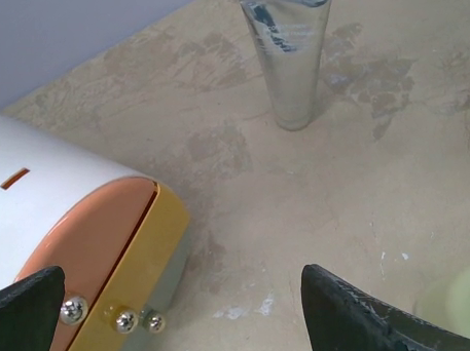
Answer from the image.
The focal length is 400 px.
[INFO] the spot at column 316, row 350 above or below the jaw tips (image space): below
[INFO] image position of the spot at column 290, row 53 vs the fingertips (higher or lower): higher
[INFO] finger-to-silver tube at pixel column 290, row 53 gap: 30 cm
